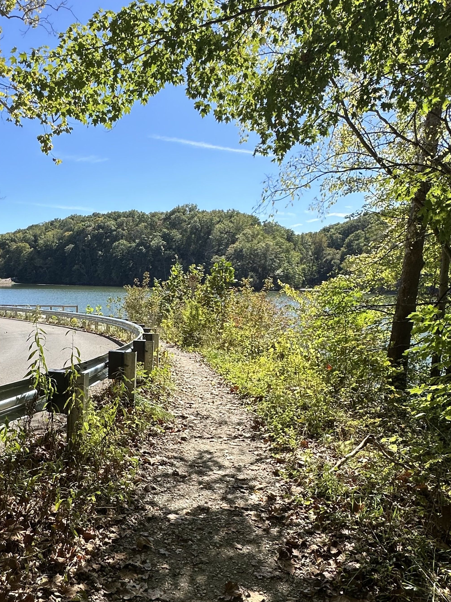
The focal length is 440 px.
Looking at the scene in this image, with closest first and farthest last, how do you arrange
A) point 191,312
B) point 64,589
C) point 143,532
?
point 64,589, point 143,532, point 191,312

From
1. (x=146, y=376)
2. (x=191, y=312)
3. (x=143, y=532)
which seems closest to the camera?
(x=143, y=532)

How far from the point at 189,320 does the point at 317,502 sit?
1204 centimetres

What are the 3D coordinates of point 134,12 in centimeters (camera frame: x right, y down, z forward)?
(-99, -285, 477)

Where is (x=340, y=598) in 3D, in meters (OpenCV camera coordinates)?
(0.76, 2.03, 2.87)

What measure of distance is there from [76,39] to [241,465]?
498cm

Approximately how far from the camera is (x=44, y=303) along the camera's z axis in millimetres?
26426

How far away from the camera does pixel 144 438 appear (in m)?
5.27

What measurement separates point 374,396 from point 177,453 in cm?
328

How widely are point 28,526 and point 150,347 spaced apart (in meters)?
5.02

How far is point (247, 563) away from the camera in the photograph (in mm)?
3164

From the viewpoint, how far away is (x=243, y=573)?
304 cm

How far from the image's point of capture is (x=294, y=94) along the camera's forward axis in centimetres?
480

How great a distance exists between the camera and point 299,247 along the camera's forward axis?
144 ft

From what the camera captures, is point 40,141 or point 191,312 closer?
point 40,141

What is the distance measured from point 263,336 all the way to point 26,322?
53.5 feet

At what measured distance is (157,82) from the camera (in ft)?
17.1

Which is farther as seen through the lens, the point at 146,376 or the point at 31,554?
the point at 146,376

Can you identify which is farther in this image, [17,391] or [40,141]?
[40,141]

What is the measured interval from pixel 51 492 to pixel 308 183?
7.15 metres

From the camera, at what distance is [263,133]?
17.7ft

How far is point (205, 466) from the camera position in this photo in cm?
490

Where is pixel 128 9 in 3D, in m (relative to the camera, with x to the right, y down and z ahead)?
(-1.05, -2.88, 4.78)
